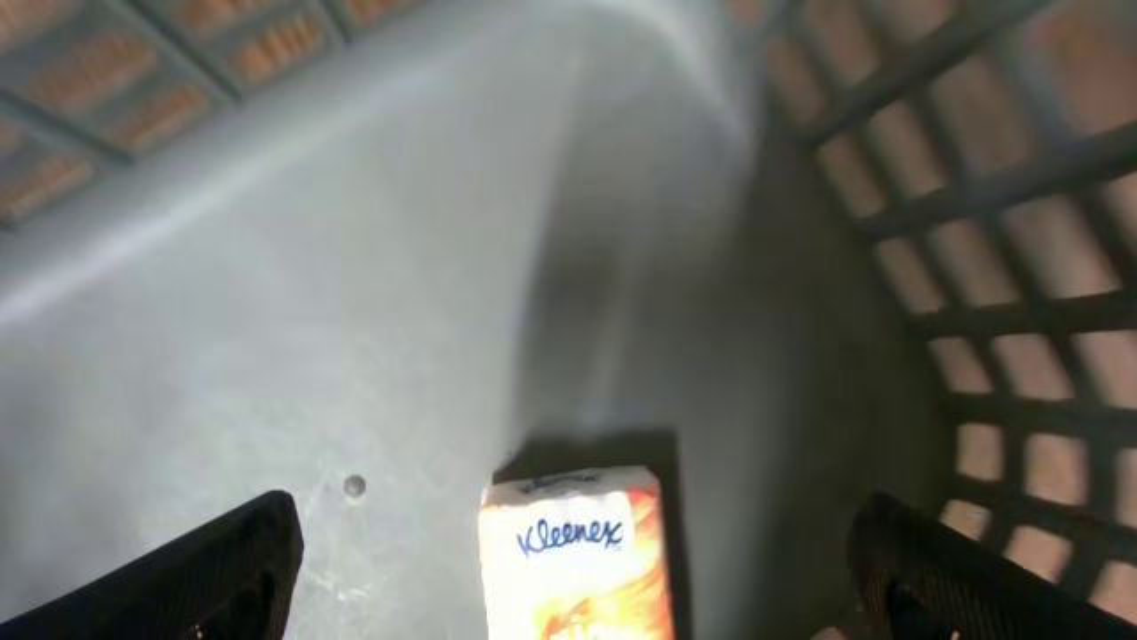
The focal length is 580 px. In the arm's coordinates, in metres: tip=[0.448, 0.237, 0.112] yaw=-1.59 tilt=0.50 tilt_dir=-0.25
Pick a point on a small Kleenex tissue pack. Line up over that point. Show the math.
Small Kleenex tissue pack: at (578, 544)
Spot straight below the gripper: (534, 435)
Error right in the image ≈ 0.010 m
Error up in the image ≈ -0.025 m
Image right, in the arm's axes = (cos(yaw), sin(yaw)) = (cos(-1.59), sin(-1.59)) = (-0.019, -1.000)
Image up, in the arm's axes = (-sin(yaw), cos(yaw)) = (1.000, -0.019)
Move = error right * image right + error up * image up = 0.010 * (-0.019, -1.000) + (-0.025) * (1.000, -0.019) = (-0.025, -0.010) m
Target = tip + move = (0.448, 0.237) + (-0.025, -0.010) = (0.423, 0.227) m
Distance to move = sqrt((-0.025)^2 + (-0.010)^2) = 0.027 m
Lined up before moving (within 0.02 m)? 0.027 >= 0.02, so no
